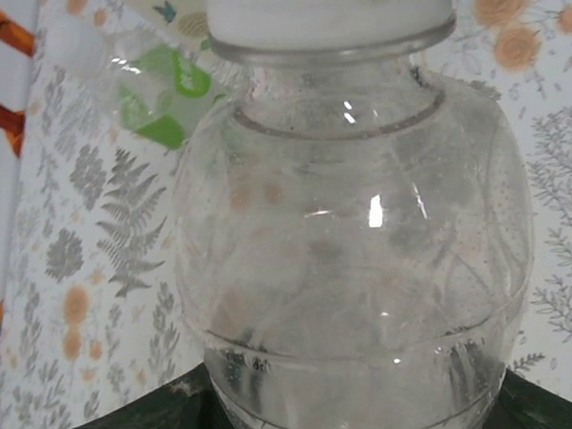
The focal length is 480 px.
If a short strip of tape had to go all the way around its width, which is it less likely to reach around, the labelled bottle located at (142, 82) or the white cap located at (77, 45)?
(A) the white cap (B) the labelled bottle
B
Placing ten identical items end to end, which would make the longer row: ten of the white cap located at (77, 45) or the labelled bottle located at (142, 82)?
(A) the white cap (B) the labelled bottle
B
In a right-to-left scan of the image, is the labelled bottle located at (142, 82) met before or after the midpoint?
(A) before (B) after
B
